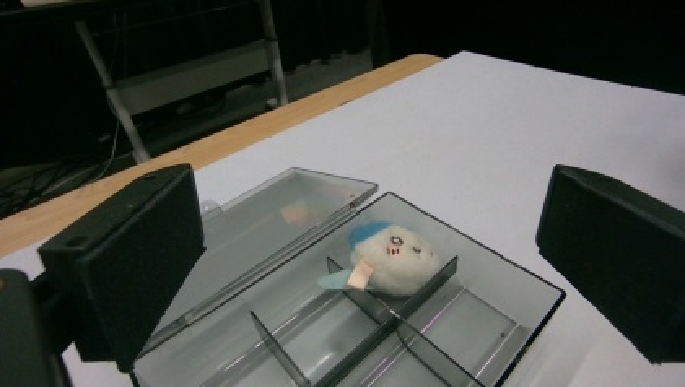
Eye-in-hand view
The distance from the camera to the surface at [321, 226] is 23 centimeters.
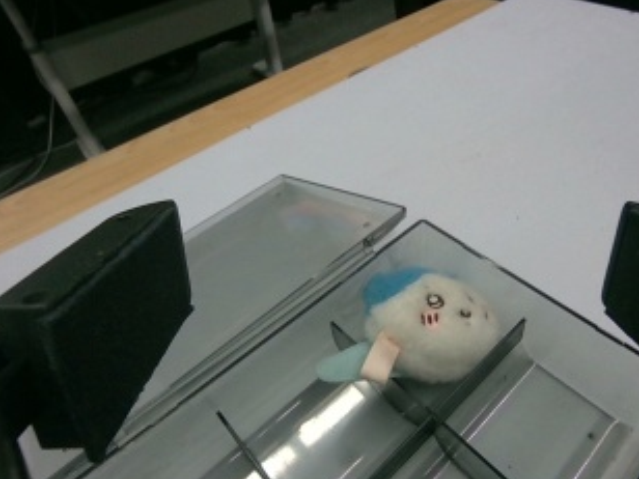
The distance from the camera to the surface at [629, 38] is 40 centimeters.
